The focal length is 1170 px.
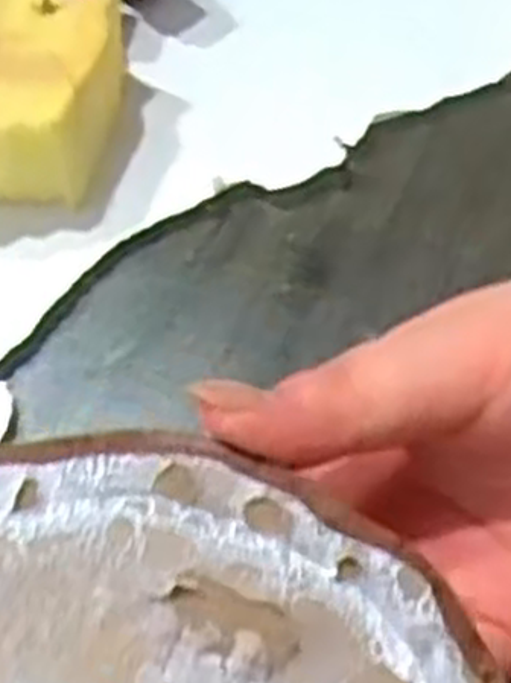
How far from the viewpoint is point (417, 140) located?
411 mm

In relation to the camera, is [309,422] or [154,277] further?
[154,277]

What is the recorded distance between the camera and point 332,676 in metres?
0.21

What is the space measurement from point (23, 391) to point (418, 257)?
5.49 inches

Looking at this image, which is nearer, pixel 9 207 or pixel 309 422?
pixel 309 422

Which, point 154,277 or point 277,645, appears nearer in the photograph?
point 277,645

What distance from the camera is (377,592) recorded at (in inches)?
8.69

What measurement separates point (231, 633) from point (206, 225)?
0.682 ft

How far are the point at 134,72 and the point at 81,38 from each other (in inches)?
2.25

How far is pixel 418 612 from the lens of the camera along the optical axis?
8.72 inches

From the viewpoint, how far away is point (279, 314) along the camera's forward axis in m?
0.38

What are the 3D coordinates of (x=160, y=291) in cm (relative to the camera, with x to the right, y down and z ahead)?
(-3.1, -1.6, 37.4)

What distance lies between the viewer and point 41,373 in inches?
14.20

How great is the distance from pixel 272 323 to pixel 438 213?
75 mm

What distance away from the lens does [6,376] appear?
0.36m

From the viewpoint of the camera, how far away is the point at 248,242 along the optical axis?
389 millimetres

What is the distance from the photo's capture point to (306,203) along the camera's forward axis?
0.40m

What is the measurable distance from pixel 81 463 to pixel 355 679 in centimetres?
6.3

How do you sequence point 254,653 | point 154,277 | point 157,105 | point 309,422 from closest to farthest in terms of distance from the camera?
point 254,653
point 309,422
point 154,277
point 157,105

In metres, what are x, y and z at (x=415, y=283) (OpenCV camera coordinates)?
(0.054, -0.019, 0.394)

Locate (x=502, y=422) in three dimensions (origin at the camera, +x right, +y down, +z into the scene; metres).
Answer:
(0.051, 0.017, 0.245)

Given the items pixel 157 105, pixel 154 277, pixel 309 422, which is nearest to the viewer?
pixel 309 422

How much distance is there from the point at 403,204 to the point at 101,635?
23.8 centimetres
